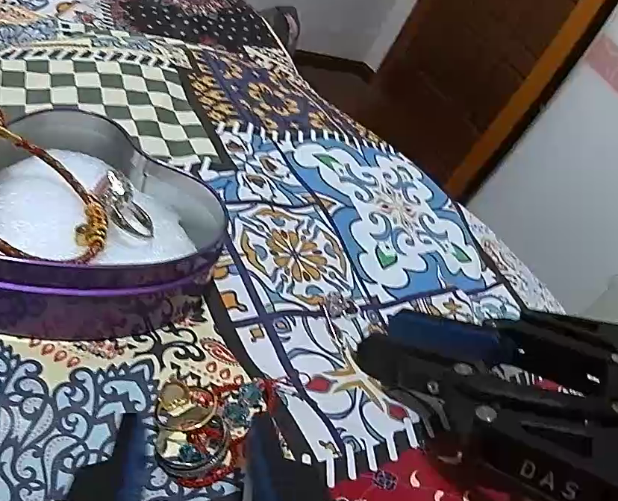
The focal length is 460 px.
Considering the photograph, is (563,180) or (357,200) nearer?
(357,200)

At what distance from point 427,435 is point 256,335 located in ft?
0.252

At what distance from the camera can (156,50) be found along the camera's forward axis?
0.295 metres

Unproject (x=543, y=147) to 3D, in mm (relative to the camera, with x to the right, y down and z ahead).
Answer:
(629, -283, 1078)

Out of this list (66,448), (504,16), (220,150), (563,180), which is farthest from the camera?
(504,16)

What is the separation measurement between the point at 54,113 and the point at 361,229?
173mm

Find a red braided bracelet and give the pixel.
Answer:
(19,183)

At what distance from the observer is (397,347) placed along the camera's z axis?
17.9 centimetres

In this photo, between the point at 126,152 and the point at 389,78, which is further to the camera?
the point at 389,78

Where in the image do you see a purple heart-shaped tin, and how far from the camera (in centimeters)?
(79,287), 12.2 centimeters

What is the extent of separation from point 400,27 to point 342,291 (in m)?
2.163

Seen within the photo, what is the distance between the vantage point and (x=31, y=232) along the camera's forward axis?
0.435ft

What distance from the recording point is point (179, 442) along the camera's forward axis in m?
0.120

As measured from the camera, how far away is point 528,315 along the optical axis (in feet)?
0.660

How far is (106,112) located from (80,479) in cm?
20.9

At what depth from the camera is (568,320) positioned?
195mm

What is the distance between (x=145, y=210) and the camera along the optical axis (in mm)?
163

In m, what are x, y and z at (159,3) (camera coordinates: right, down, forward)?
(-0.185, -0.354, 0.552)

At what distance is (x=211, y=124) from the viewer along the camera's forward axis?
26.8 centimetres
